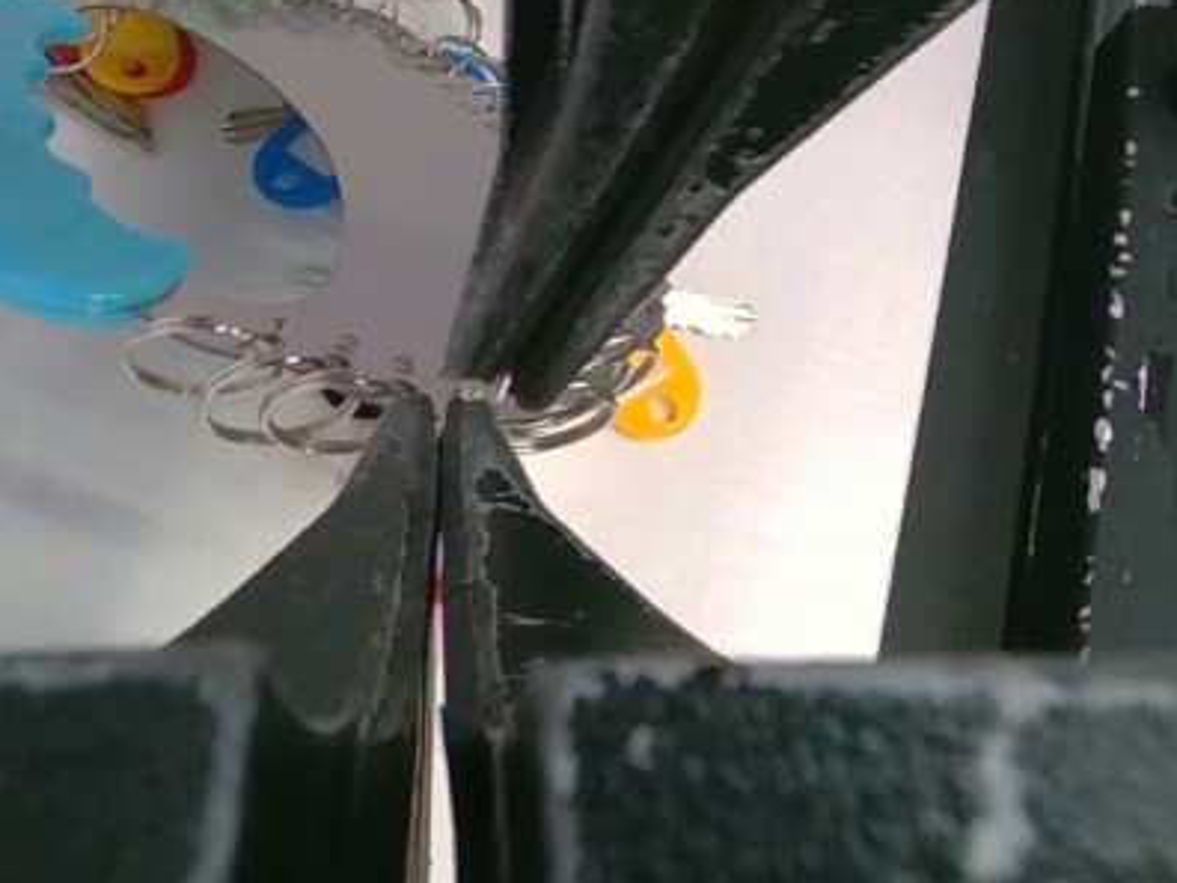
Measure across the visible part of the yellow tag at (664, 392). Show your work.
Physical size: about 2.3 cm
Endpoints: (648, 438), (682, 343)
Size in pixels = sqrt((682 - 648)^2 + (438 - 343)^2) = 101 px
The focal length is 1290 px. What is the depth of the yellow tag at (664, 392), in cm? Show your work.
Depth = focal length * physical size / size in pixels = 1290 * 2.3 / 101 = 29.4 cm
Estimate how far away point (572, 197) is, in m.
0.137
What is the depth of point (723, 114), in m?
0.128
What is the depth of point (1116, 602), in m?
0.267
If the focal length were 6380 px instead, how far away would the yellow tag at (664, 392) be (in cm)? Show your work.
Depth = focal length * physical size / size in pixels = 6380 * 2.3 / 101 = 145.3 cm
